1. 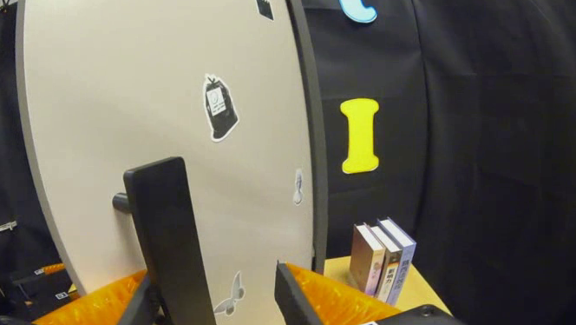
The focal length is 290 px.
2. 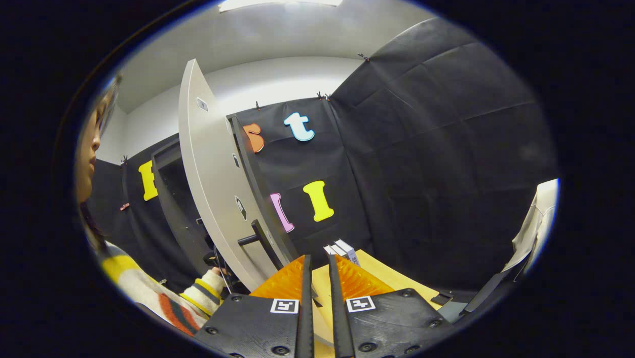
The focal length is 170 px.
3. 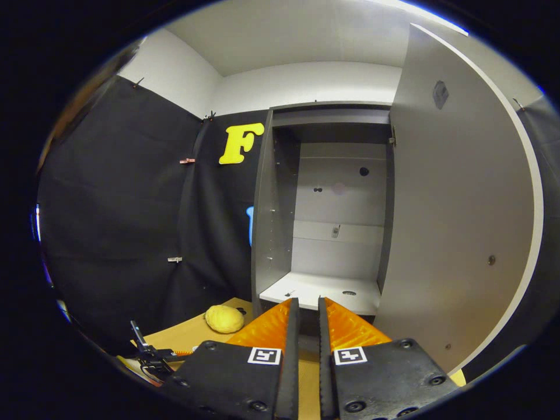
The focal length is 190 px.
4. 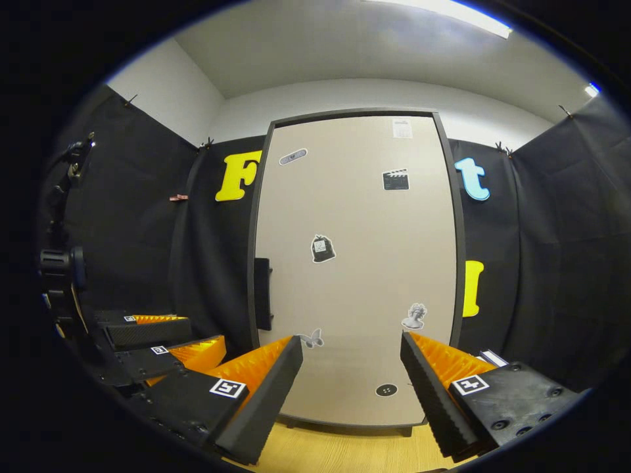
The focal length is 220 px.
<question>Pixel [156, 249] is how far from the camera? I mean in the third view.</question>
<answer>approx. 94.2cm</answer>
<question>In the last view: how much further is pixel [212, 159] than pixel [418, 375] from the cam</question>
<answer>approx. 96.7cm</answer>
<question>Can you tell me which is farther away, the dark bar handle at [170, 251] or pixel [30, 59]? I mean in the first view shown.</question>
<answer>the dark bar handle at [170, 251]</answer>
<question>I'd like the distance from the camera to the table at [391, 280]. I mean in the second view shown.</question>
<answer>approx. 51.0cm</answer>
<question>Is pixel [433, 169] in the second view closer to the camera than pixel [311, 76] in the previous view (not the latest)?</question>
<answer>yep</answer>
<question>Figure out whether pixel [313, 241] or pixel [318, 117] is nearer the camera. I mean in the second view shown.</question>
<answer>pixel [313, 241]</answer>
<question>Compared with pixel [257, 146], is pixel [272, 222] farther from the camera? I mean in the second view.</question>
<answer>nope</answer>
